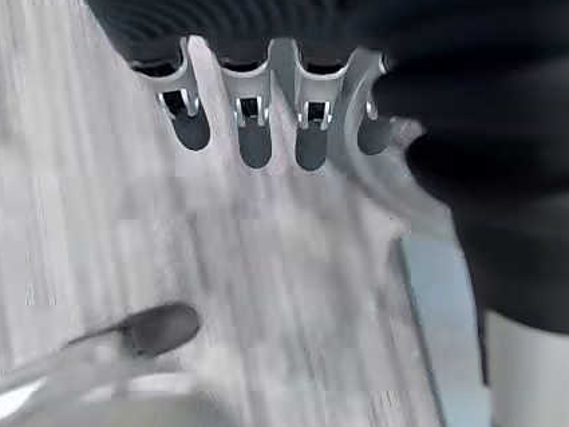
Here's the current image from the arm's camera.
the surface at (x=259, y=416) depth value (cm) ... 58.0
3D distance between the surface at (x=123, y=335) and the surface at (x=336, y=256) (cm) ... 32.4
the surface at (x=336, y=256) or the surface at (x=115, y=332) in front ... surface at (x=115, y=332)
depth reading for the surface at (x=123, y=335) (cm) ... 53.3
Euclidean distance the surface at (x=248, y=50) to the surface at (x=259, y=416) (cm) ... 56.4
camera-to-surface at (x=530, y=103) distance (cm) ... 5.4
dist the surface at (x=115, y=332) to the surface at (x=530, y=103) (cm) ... 56.3
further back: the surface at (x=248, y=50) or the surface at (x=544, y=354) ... surface at (x=248, y=50)
